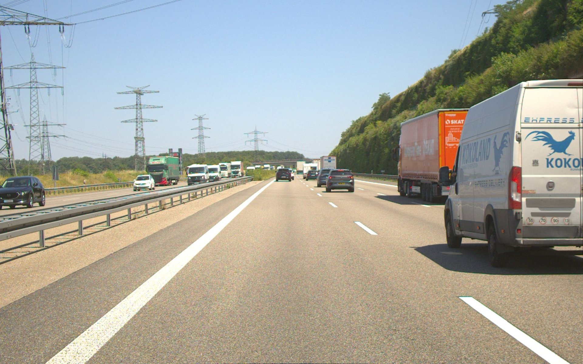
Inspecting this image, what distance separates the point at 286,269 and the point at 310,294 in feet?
10.2

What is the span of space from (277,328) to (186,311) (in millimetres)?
1437

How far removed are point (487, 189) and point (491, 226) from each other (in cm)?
73

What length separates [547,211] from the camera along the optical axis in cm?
1324

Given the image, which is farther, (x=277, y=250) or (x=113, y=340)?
(x=277, y=250)

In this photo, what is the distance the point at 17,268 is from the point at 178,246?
4.61m

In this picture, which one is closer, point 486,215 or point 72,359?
point 72,359

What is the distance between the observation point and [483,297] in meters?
12.4

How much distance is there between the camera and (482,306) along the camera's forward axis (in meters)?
11.6

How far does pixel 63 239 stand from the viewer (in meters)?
23.2

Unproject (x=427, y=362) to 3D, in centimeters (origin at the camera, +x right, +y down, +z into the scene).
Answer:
(110, 146, 831)

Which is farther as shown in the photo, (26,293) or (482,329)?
(26,293)

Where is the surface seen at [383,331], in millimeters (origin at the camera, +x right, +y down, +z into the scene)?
(888, 1447, 9847)

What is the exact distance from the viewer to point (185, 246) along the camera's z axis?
806 inches

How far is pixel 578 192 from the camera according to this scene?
43.5ft

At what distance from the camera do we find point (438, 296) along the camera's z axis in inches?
494

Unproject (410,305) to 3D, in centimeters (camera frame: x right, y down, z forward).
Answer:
(136, 143, 1176)

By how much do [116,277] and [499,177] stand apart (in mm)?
5947

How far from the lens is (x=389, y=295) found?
497 inches

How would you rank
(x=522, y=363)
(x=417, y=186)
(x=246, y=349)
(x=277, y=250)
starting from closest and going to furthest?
(x=522, y=363), (x=246, y=349), (x=277, y=250), (x=417, y=186)

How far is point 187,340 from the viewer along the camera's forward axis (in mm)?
9277

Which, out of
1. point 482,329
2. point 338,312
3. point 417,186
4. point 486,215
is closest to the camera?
point 482,329

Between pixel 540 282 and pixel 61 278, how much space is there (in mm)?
6567
